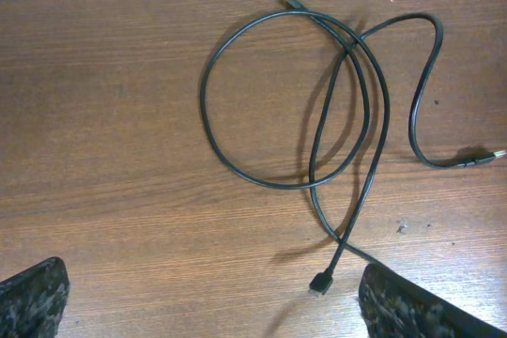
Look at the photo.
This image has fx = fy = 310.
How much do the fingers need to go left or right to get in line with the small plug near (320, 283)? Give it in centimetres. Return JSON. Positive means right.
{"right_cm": 10.5}
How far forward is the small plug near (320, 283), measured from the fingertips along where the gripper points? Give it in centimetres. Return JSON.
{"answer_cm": 16.2}
